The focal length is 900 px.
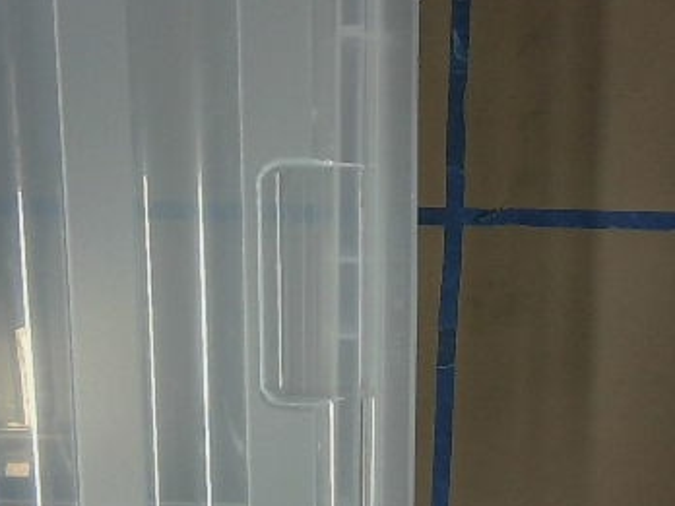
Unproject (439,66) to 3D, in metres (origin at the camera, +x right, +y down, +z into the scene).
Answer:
(0.053, -0.097, 0.472)

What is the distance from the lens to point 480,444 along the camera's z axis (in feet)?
1.652

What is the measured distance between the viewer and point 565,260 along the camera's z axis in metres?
0.487

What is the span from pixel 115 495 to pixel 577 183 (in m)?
0.282

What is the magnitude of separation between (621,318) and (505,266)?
0.071 meters

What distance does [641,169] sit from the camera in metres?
0.479

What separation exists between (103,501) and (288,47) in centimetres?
21.9

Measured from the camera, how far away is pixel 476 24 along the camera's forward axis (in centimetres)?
46.8

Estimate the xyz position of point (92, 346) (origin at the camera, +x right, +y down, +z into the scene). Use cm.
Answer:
(-10.9, 4.2, 40.2)

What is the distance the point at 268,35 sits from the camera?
1.249 feet

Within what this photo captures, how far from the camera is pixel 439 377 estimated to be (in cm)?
49.8

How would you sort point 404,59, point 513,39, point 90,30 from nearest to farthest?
point 404,59, point 90,30, point 513,39

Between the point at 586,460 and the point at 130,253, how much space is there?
28.0 cm

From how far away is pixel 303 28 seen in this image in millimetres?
379

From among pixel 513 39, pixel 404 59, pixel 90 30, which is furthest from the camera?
pixel 513 39

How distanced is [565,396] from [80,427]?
260 millimetres

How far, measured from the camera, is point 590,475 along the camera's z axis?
0.505m

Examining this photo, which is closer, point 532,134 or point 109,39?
point 109,39

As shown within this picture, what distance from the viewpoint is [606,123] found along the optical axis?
47.5cm

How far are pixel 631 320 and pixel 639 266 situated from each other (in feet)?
0.100

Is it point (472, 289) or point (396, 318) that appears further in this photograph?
point (472, 289)

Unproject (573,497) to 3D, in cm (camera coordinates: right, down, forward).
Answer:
(13.4, 13.9, 50.7)

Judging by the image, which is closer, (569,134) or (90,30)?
(90,30)
